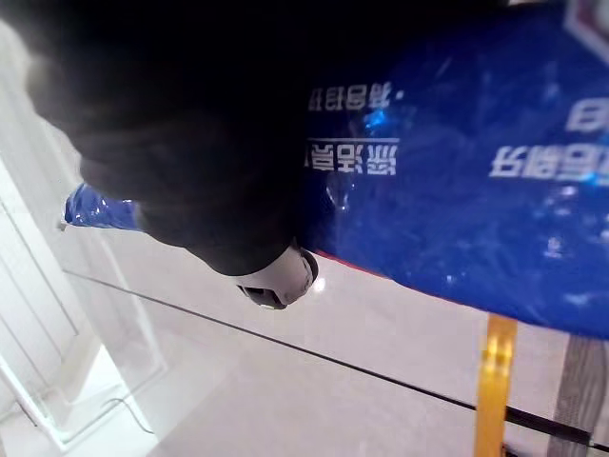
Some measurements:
Which is closer to where the photo was taken from, pixel <491, 19> or pixel <249, 277>?
pixel <491, 19>
Which is closer to where the photo was taken from, pixel <593, 162> or pixel <368, 167>?
pixel <593, 162>
Work out how far pixel <137, 113> is from the camera's viewpoint. Report lengths in cm. Roughly is fine. Digits only.
6
Let me check the distance from pixel <368, 167> to pixel <137, 113>. Report lengths in cm. Roughly is fine. Digits only.
5
Work out how far pixel <184, 138> is from the camera's viewpoint. Report lengths in cm. Roughly is fine. Digits only.
6
Pixel <119, 149> — depth? Report lengths in cm. Roughly is fine. Digits only.
6
